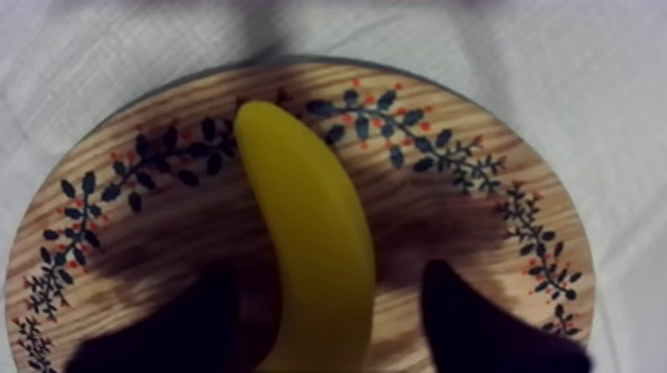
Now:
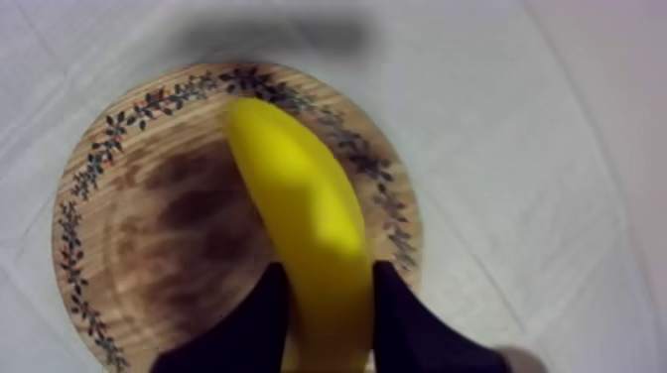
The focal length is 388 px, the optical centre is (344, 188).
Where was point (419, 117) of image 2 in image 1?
[620, 192]
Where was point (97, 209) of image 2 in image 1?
[76, 336]
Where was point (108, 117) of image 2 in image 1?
[65, 184]
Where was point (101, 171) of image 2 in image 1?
[69, 279]
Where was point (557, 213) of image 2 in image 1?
out of view
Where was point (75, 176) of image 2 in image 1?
[28, 281]
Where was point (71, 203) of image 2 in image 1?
[31, 321]
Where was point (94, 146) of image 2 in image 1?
[48, 235]
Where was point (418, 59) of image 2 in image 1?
[635, 95]
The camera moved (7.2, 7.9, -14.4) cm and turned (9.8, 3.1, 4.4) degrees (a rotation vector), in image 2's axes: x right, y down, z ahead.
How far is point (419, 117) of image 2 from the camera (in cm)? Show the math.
Same point in image 1: (620, 192)
Lens distortion: too large to triangulate
Depth ≈ 31.2 cm
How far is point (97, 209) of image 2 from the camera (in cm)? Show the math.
Same point in image 1: (76, 336)
Lens distortion: too large to triangulate
Depth ≈ 25.5 cm
